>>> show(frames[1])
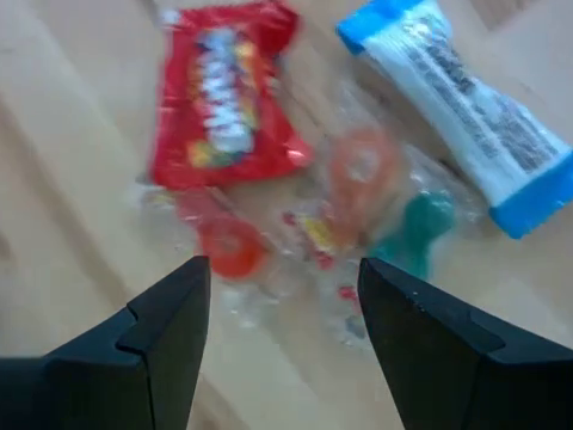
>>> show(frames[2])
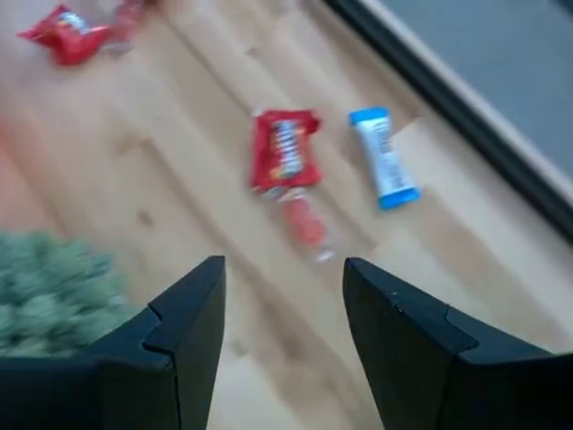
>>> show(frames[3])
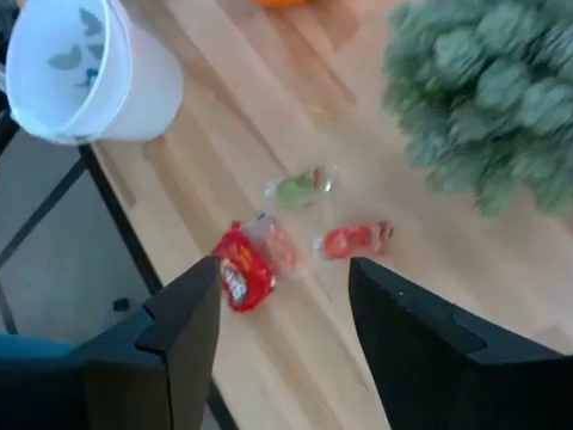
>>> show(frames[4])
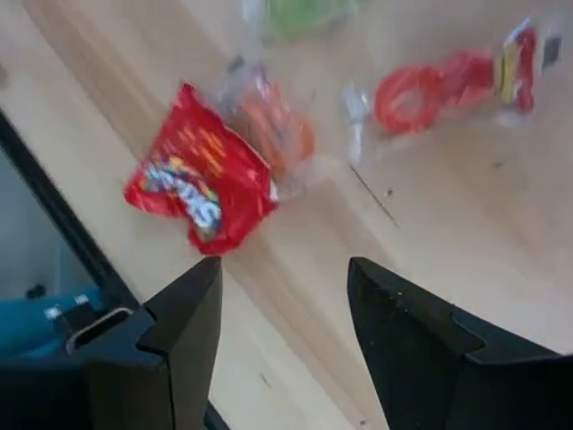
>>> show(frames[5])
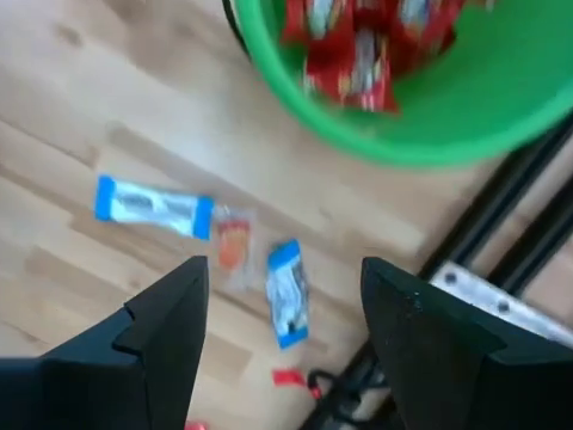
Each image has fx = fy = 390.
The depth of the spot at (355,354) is 364 millimeters.
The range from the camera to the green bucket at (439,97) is 228 millimeters.
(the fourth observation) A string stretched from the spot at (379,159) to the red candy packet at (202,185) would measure 81 millimeters.
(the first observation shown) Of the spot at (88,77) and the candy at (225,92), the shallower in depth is the candy at (225,92).
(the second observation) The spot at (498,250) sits 347 millimeters from the camera.
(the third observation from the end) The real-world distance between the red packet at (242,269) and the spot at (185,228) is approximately 90 millimeters.
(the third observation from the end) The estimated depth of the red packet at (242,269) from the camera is 353 millimeters.
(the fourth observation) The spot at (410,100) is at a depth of 155 millimeters.
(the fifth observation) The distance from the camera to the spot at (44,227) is 312 millimeters.
